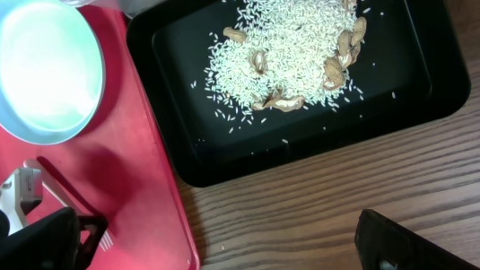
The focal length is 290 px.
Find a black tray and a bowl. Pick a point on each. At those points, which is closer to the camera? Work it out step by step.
Black tray: at (418, 71), depth: about 26.9 cm
Bowl: at (37, 53), depth: about 35.8 cm
Comparison: 26.9 < 35.8
Closer to the camera: black tray
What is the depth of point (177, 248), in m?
0.36
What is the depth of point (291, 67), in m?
0.29
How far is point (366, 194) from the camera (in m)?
0.30
